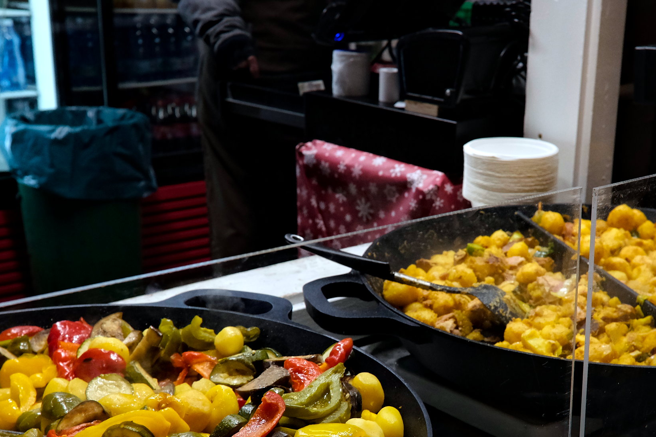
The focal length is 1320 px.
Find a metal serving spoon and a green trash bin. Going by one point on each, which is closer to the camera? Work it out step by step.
Metal serving spoon: at (384, 271), depth ≈ 175.6 cm
Green trash bin: at (81, 191), depth ≈ 392.9 cm
Compare the depths: 175.6 < 392.9
Closer to the camera: metal serving spoon
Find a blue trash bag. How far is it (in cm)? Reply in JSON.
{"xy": [79, 151], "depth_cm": 386.6}
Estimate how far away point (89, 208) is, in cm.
401.6
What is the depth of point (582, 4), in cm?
256.6
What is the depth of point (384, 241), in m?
1.801
